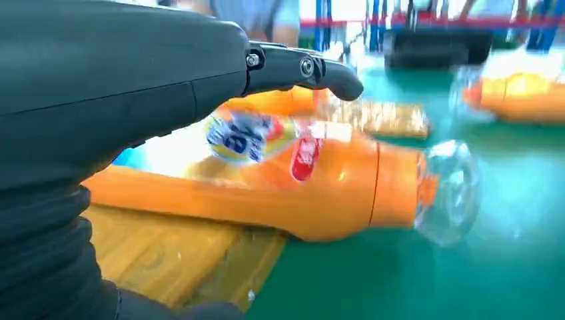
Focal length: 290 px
depth of pixel <523, 102>	351 mm.
deeper of pixel <543, 86> and pixel <418, 57>	Pixel <418, 57>.
depth of pixel <414, 49>	669 mm.
